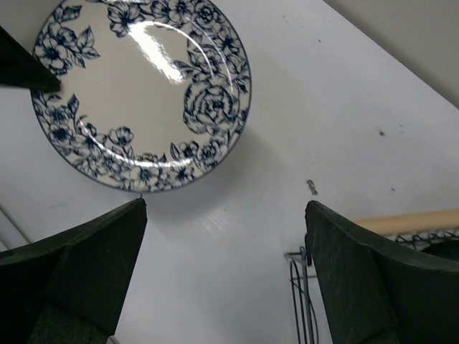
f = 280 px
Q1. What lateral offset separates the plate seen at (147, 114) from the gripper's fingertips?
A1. 8.6 cm left.

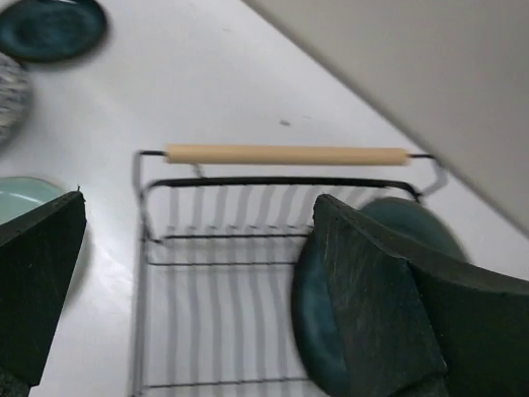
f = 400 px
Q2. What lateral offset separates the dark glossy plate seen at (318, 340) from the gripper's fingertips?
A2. 12.7 cm right.

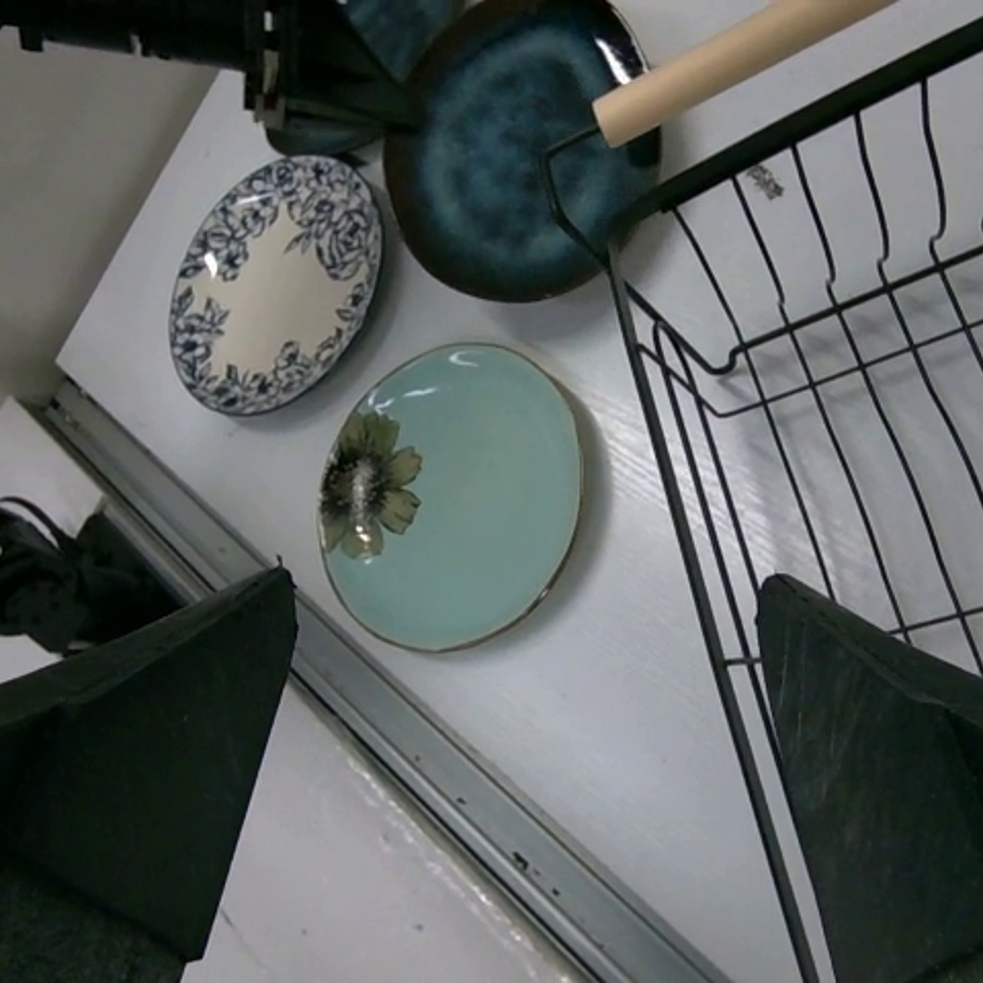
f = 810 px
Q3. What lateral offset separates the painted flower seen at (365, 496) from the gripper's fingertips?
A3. 12.5 cm left.

